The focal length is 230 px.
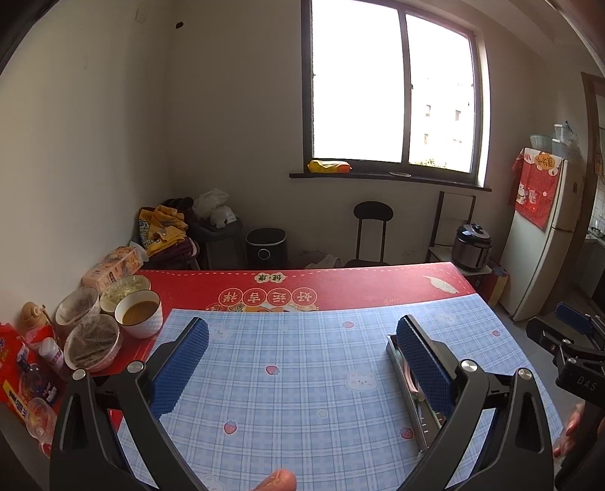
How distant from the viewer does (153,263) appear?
83.5 cm

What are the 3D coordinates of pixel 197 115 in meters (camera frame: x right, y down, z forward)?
(-0.623, -0.782, 1.142)

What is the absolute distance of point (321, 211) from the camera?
1428mm

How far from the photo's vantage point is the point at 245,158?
4.196 feet

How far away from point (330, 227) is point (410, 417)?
4.063 ft

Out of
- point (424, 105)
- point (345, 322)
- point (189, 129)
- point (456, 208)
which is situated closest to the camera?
point (345, 322)

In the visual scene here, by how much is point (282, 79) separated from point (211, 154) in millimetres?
612

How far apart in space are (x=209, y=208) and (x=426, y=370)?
49.12 inches

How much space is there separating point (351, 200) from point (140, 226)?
119.6 cm

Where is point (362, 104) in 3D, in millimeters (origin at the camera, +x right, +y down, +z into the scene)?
(389, -919, 1283)

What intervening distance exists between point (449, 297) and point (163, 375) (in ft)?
2.513

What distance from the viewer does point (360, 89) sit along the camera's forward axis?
1.239m

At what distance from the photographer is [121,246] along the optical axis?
77.1 centimetres

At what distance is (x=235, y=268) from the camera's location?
1480 mm

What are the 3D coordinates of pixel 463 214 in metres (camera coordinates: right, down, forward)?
(1.223, -0.246, 1.467)

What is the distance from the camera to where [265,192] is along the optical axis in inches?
53.84

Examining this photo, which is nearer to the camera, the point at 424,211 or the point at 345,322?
the point at 345,322

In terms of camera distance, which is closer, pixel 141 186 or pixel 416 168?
pixel 141 186

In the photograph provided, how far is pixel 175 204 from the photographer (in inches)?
45.12

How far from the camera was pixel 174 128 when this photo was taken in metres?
1.155

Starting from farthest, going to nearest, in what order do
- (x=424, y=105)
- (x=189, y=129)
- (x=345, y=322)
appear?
1. (x=424, y=105)
2. (x=189, y=129)
3. (x=345, y=322)

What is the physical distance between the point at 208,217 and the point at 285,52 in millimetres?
1065

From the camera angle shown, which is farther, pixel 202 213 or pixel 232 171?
pixel 232 171
